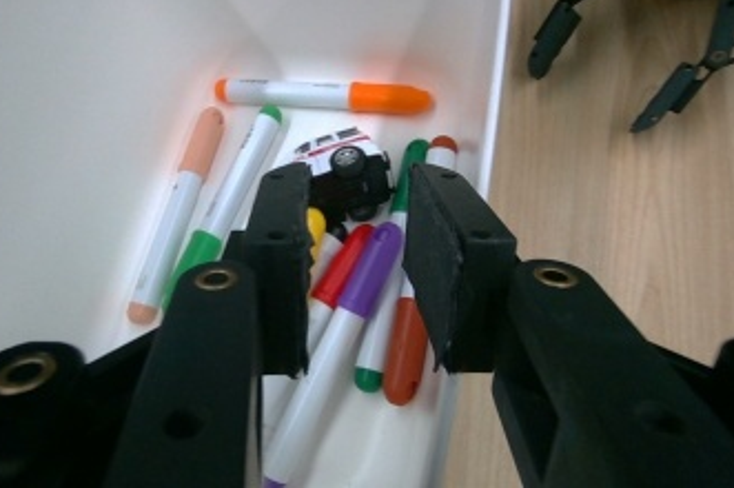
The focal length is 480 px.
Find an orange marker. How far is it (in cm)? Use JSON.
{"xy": [355, 96], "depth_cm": 27.8}
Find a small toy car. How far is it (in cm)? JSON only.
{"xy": [351, 174], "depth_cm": 22.6}
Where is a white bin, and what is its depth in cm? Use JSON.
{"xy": [21, 147], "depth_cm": 20.1}
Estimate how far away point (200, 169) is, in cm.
28.1
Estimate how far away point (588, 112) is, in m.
0.276
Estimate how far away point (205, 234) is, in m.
0.258
